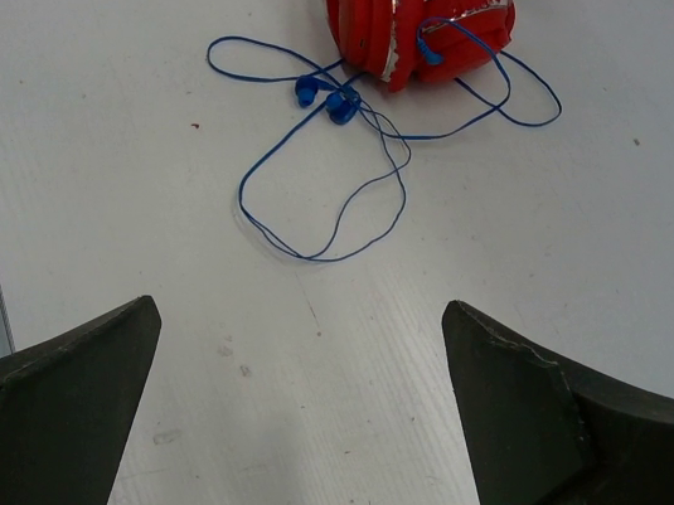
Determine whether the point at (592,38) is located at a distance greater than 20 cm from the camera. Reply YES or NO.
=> YES.
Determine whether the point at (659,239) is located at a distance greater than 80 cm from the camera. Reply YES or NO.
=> NO.
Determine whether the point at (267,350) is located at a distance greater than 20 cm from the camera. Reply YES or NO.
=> YES.
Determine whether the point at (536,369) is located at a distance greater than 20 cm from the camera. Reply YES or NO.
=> NO.
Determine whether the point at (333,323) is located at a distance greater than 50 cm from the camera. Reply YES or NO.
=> NO.
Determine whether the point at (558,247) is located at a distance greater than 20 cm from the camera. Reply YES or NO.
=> YES.
